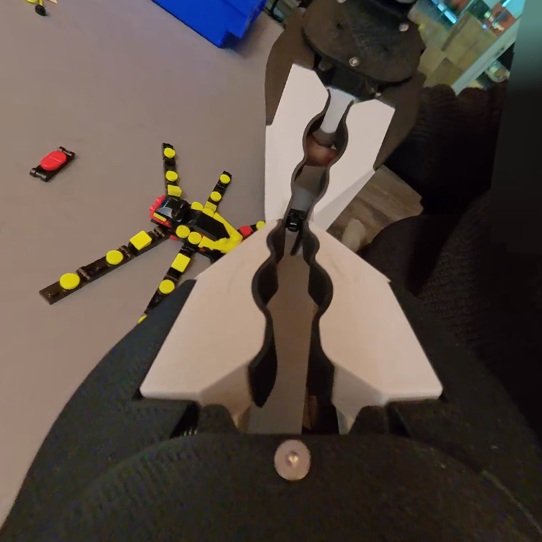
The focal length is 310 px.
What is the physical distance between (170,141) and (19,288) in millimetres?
155

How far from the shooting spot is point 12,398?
14.0 centimetres

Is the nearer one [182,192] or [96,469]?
[96,469]

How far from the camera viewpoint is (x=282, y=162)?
0.158 meters

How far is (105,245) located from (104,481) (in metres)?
0.161

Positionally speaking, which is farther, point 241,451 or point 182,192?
point 182,192

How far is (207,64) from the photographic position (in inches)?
13.43

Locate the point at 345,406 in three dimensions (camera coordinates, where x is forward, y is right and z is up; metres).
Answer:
(0.075, 0.019, -0.032)

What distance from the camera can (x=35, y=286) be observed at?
163 mm

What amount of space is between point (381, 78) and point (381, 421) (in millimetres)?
179

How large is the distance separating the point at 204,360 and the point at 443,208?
36.3 centimetres

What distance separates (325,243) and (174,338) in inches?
2.41

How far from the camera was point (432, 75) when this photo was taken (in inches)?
133.75

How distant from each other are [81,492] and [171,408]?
0.67 inches

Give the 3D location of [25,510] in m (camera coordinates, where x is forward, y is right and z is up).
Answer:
(0.054, -0.037, -0.037)

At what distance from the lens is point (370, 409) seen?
61 millimetres

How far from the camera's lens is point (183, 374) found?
7.1 cm

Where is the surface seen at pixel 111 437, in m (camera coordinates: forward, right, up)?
(0.062, -0.029, -0.030)

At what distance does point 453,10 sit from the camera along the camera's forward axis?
3963 mm

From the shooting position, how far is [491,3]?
3.847 m

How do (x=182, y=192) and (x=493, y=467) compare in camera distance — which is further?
(x=182, y=192)
